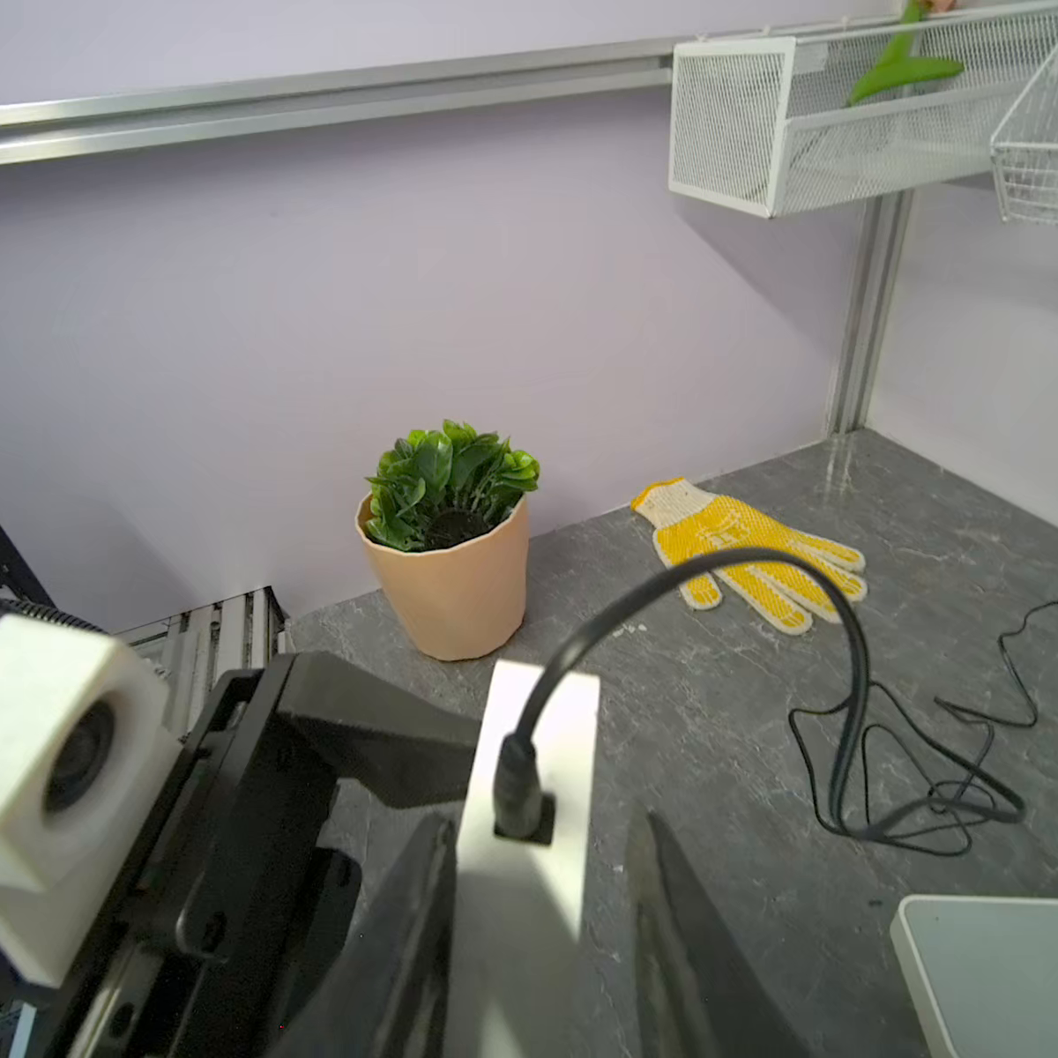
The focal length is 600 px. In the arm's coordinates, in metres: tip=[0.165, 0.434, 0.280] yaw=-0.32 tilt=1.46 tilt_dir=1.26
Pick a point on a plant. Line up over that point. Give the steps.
Plant: at (450, 494)
Going straight down, the gripper lands at: (533, 848)
Offset right in the image ≈ -0.079 m
Offset up in the image ≈ 0.339 m
Image right, in the arm's axes = (cos(yaw), sin(yaw)) = (cos(-0.32), sin(-0.32)) = (0.949, -0.315)
Image up, in the arm's axes = (-sin(yaw), cos(yaw)) = (0.315, 0.949)
Move = offset right × image right + offset up × image up = -0.079 × (0.949, -0.315) + 0.339 × (0.315, 0.949) = (0.032, 0.347) m
Goal = tip + move = (0.165, 0.434) + (0.032, 0.347) = (0.197, 0.781) m
Distance to move = √(0.032² + 0.347²) = 0.348 m
Lined up before moving (within 0.02 m)? 0.348 ≥ 0.02, so no
